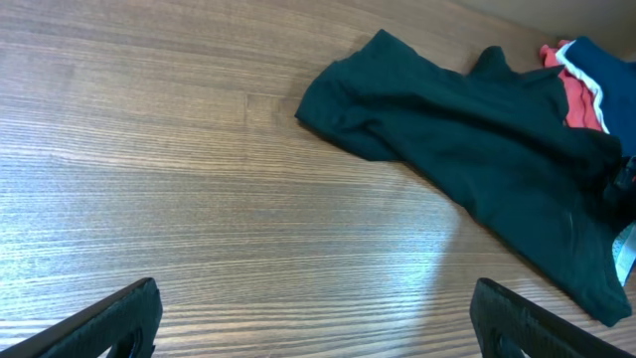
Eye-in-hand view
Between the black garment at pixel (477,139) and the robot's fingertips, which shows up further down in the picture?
the robot's fingertips
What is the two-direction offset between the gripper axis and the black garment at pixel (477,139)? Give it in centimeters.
22.7 centimeters to the right, 7.9 centimeters down
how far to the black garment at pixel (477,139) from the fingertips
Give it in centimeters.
44.0 centimeters
